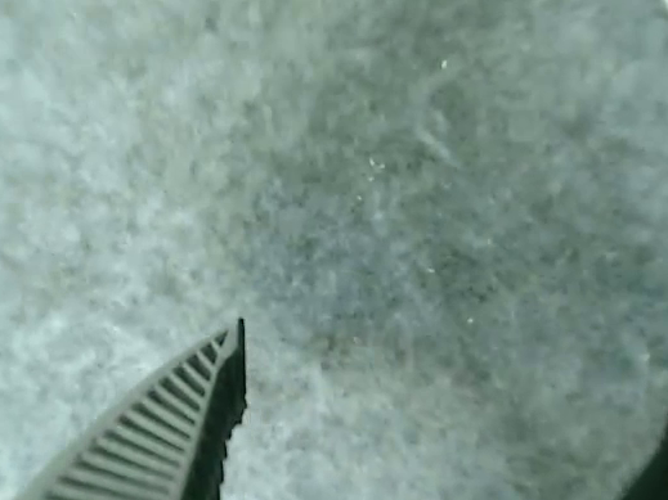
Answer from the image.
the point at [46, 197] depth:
0.122 m
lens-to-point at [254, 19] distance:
0.110 m
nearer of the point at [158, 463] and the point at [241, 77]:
The point at [158, 463]
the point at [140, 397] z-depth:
0.095 m
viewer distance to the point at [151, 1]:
0.111 m
